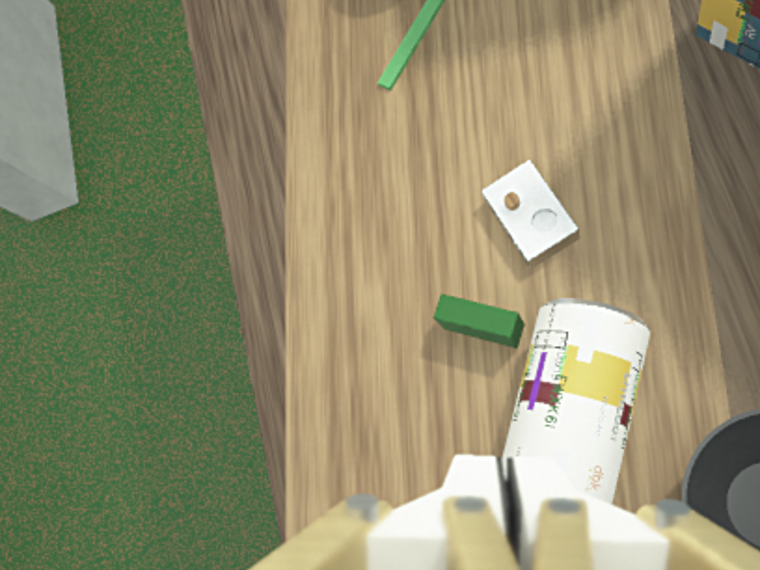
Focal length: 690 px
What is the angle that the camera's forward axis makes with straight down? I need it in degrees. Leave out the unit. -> 26
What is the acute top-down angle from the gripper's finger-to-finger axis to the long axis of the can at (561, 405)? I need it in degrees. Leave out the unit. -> 76
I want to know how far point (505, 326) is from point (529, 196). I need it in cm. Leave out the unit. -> 9
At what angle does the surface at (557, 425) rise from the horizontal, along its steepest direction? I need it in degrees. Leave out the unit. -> 5
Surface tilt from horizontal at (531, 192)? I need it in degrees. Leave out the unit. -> 0
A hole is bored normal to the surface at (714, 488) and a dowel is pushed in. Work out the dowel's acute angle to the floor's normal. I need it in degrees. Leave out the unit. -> 48
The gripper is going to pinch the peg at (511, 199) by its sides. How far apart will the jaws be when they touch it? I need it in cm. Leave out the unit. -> 1
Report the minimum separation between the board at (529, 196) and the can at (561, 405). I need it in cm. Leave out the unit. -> 4
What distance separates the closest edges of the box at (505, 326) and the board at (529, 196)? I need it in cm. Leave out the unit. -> 4
